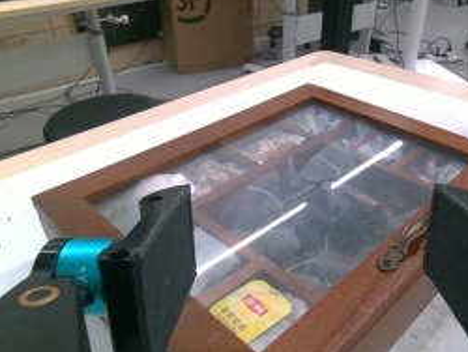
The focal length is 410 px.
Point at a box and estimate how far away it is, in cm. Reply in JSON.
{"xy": [206, 10], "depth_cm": 245.5}
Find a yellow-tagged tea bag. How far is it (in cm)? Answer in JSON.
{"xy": [253, 308], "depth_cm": 18.7}
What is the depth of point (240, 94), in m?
0.545
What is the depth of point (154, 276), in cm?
8.4
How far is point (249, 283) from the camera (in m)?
0.200
